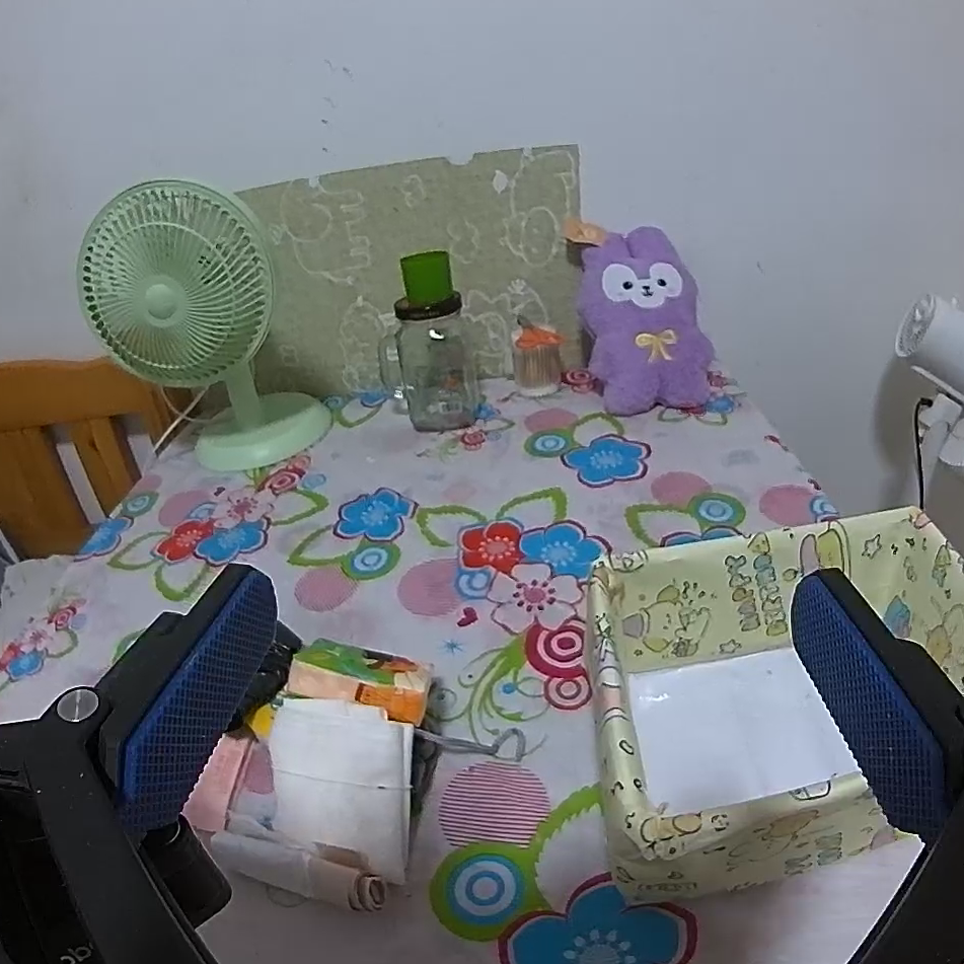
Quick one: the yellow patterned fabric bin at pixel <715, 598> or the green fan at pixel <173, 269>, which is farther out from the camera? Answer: Farther: the green fan
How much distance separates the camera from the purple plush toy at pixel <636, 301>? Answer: I'd estimate 66.6 cm.
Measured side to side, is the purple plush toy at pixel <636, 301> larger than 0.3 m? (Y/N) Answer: N
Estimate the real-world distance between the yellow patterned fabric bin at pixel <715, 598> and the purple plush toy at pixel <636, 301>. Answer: Around 41.2 cm.
